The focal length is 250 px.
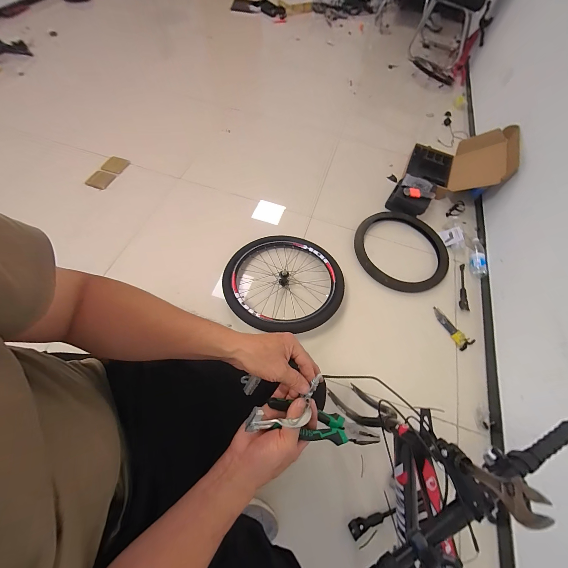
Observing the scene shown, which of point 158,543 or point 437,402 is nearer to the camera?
point 158,543

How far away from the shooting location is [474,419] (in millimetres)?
933

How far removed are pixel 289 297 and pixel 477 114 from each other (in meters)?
1.962

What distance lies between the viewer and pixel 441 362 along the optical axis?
1036 mm

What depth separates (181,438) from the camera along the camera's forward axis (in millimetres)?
471

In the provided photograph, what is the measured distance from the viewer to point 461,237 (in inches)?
49.35

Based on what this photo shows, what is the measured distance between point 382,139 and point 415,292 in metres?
1.144

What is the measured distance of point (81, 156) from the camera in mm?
1428

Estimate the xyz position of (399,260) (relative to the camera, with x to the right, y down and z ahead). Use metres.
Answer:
(0.582, -0.117, 1.244)

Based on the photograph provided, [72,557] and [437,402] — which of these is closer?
[72,557]

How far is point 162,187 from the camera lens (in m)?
1.425

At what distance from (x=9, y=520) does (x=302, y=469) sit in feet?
2.981

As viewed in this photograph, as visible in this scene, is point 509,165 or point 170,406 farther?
point 509,165

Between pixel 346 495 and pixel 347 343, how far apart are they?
0.507m

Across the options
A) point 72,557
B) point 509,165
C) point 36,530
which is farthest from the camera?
point 509,165

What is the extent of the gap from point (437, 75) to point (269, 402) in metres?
2.790

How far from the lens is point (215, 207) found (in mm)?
1539

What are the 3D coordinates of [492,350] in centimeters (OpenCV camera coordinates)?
(88.8, 28.5, 104.8)

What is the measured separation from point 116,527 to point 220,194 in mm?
1514

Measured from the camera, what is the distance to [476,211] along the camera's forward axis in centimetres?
145.0

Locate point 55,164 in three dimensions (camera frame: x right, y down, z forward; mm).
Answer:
(-1272, -663, 1368)

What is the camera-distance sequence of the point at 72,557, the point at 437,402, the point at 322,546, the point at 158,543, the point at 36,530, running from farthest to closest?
the point at 437,402, the point at 322,546, the point at 158,543, the point at 72,557, the point at 36,530

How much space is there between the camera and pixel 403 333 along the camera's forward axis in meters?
1.062
